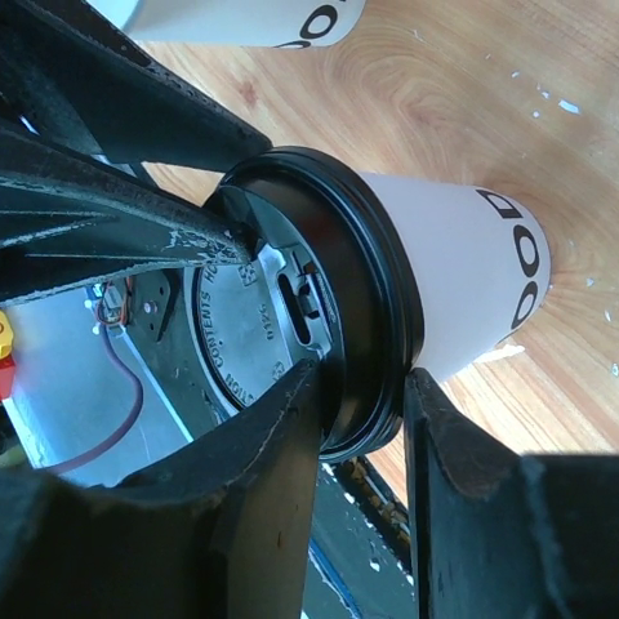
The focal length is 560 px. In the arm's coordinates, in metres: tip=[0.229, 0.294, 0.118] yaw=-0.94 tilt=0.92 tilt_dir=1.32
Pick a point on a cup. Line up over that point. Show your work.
Cup: pixel (297, 25)
Going straight down, the gripper lands at: (523, 313)
Offset right in the picture ~ -0.099 m
Offset up in the picture ~ 0.117 m
Picture right, in the arm's axes = (cos(yaw), sin(yaw)) = (cos(-0.94), sin(-0.94)) = (0.590, -0.808)
Picture up, in the arm's axes = (-sin(yaw), cos(yaw)) = (0.808, 0.590)
Move = offset right * picture right + offset up * picture up = -0.099 * (0.590, -0.808) + 0.117 * (0.808, 0.590) = (0.036, 0.149) m
New position = tip + move = (0.229, 0.294) + (0.036, 0.149) = (0.265, 0.443) m
Length of the move = sqrt(0.036**2 + 0.149**2) = 0.153 m
Lined up before the move (within 0.02 m)? 0.153 >= 0.02, so no
